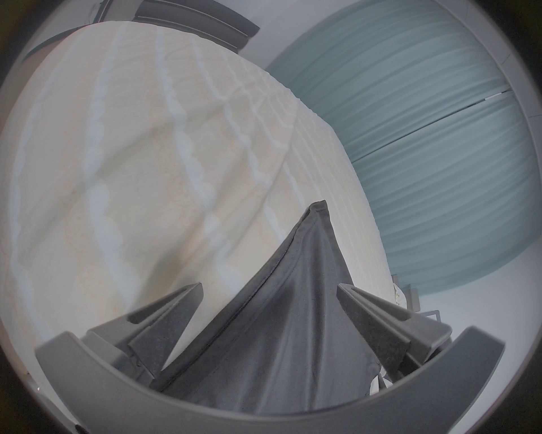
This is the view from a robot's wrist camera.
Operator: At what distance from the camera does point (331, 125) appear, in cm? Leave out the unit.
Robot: 116.7
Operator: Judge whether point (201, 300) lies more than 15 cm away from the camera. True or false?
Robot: False.
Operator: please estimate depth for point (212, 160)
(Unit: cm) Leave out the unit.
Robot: 13.0
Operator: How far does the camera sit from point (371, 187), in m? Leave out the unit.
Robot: 1.140
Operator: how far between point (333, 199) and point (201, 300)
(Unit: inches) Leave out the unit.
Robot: 13.4
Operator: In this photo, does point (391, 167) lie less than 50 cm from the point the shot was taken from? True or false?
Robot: False.
